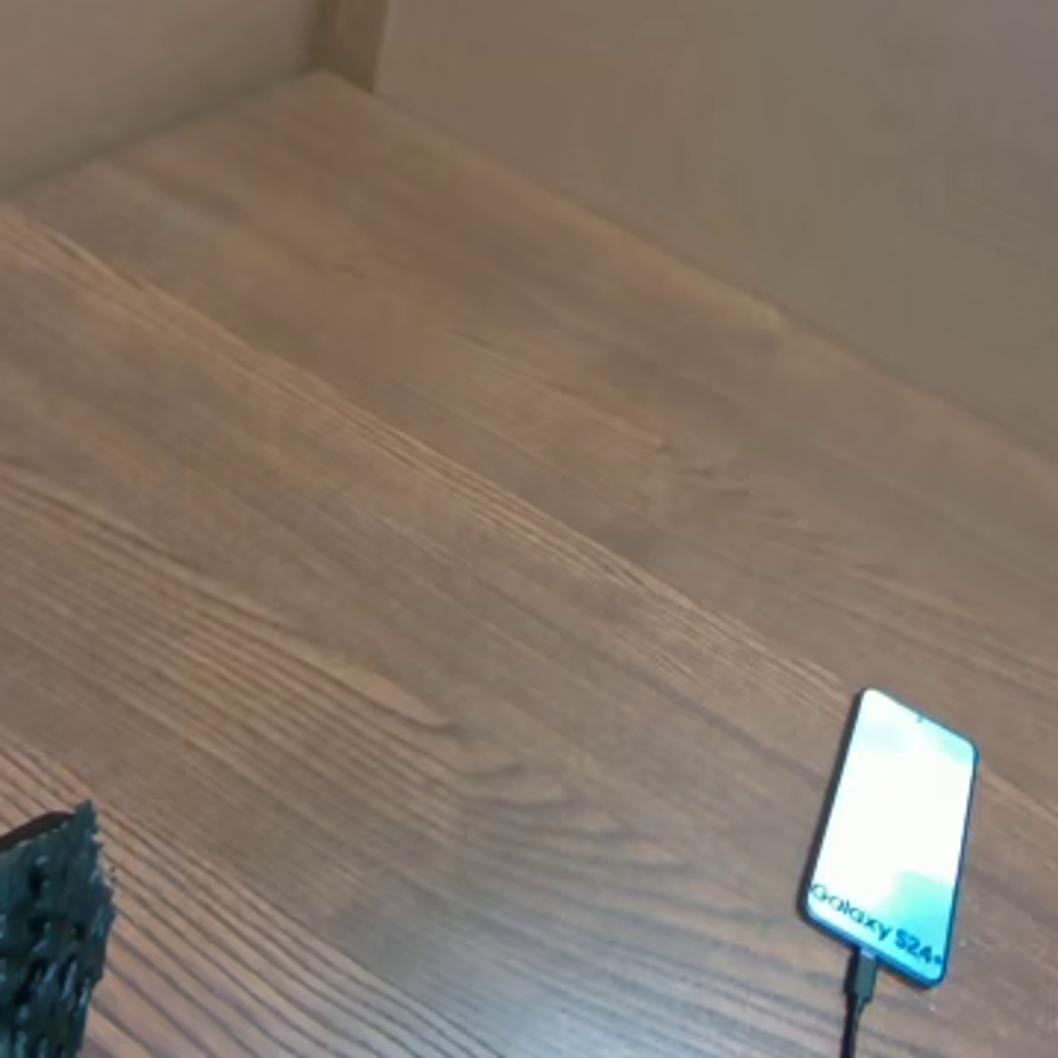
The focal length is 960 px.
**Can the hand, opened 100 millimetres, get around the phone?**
Yes

